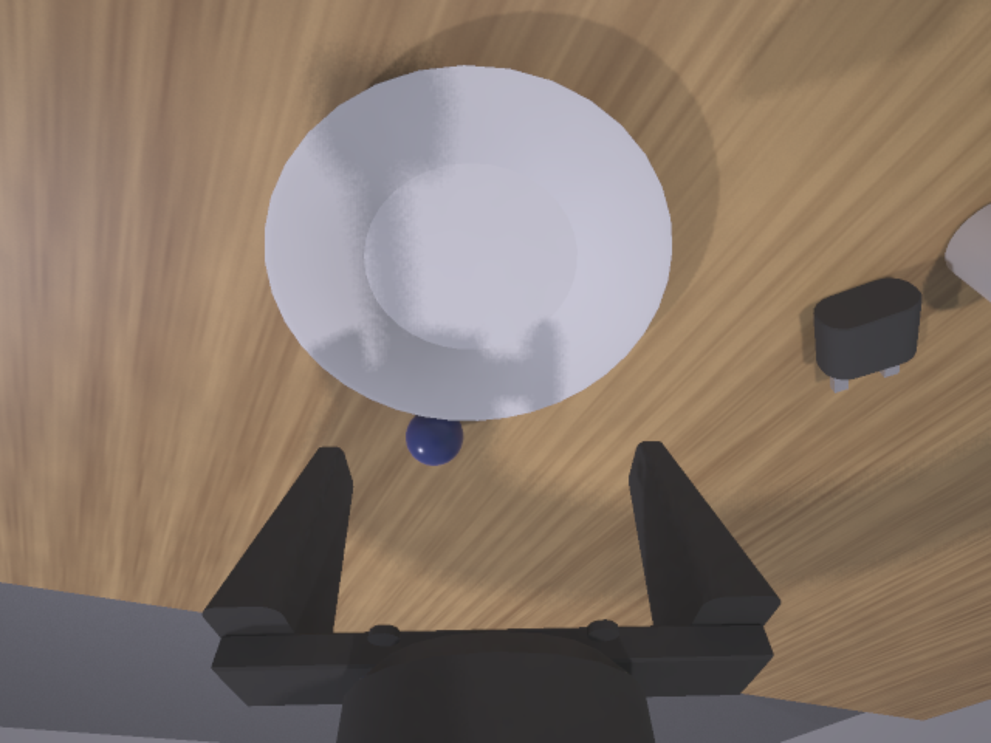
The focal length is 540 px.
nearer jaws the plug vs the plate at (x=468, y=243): The plate
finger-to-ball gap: 119 millimeters
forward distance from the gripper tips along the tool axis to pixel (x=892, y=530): 115 millimeters
